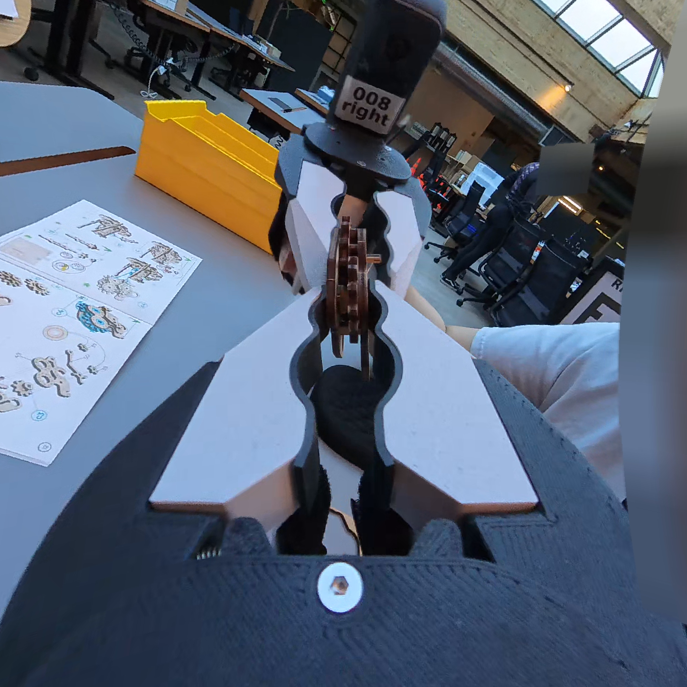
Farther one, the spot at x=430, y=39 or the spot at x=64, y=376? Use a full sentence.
Comparing the spot at x=430, y=39 with the spot at x=64, y=376, the object at greater depth is the spot at x=64, y=376.

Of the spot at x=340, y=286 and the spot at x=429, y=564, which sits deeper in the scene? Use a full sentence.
Of the two, the spot at x=340, y=286 and the spot at x=429, y=564, the farther is the spot at x=340, y=286.

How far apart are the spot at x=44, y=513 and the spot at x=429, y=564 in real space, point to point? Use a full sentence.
The distance from the spot at x=44, y=513 to the spot at x=429, y=564 is 24.9 cm.

